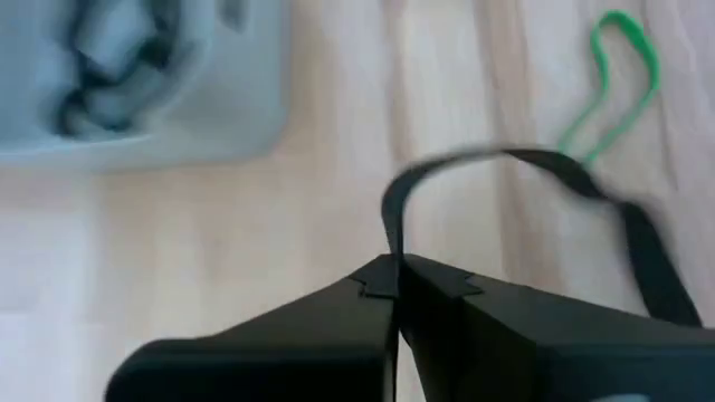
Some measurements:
Seen from the camera, which is farther off, the point at (x=217, y=103) or the point at (x=326, y=226)?
point at (x=326, y=226)

Camera-to-point at (x=468, y=241) range, in centimetres?
17.1

Distance from camera: which is greater, the point at (x=30, y=200) or the point at (x=153, y=161)?
point at (x=30, y=200)

Give me the range from the camera to the point at (x=97, y=158). Give it in centimetres.
18.8

